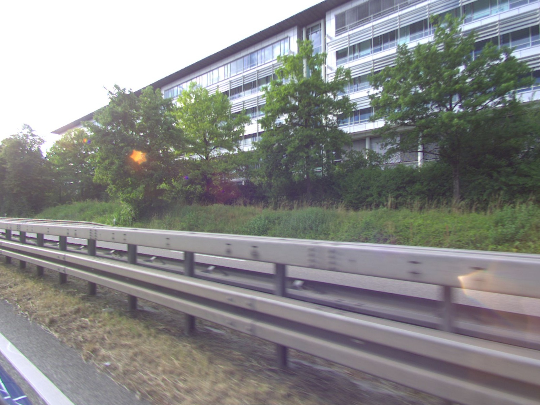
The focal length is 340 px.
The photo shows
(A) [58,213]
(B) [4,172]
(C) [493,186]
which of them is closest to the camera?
(C) [493,186]

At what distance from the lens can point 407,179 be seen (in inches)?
845

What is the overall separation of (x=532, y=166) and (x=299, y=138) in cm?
1372

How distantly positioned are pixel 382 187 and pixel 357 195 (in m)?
1.71

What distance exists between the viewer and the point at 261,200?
33.5 m

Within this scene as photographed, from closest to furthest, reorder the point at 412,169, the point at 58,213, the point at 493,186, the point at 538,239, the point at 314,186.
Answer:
the point at 538,239
the point at 493,186
the point at 412,169
the point at 314,186
the point at 58,213

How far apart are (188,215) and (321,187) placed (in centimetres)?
1057

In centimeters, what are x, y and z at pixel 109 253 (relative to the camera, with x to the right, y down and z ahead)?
(-574, 177, 1184)

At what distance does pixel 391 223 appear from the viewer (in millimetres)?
15026

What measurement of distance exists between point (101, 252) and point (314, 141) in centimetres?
1624

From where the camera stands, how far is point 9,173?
159 ft

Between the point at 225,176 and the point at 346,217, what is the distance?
22.2 meters

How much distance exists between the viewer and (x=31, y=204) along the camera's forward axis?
50550 millimetres

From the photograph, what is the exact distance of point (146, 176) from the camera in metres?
32.1

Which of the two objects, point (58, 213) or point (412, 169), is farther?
point (58, 213)

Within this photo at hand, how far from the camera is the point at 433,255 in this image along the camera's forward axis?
10925 mm

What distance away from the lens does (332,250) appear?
51.0ft

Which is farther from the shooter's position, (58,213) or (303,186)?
(58,213)

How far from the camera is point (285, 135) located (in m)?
24.0

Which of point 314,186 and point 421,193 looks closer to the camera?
point 421,193

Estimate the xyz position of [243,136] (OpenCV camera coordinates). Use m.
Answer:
(-2.68, -6.36, 33.41)

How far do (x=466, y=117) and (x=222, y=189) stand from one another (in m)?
24.1

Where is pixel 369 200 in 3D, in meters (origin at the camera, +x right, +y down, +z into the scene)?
(6.34, -0.10, 21.77)
